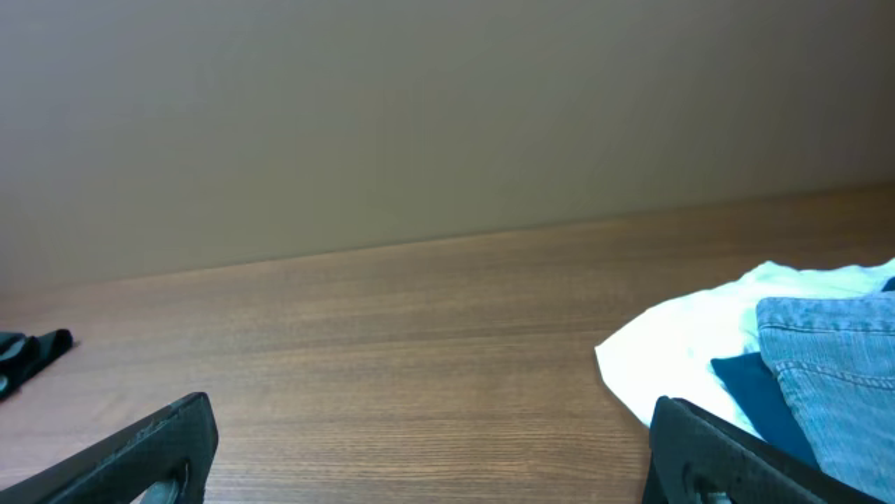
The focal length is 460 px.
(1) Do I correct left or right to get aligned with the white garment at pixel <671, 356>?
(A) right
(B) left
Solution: A
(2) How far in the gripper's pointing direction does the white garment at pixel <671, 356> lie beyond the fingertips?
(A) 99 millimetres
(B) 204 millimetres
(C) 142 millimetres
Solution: B
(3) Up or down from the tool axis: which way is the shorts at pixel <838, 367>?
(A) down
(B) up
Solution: A
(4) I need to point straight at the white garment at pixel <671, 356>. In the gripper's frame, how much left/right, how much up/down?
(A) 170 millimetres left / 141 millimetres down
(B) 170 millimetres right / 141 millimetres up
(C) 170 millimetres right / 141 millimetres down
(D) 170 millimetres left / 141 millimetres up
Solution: C
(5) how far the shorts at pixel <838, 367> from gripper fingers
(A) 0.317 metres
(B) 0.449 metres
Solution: A
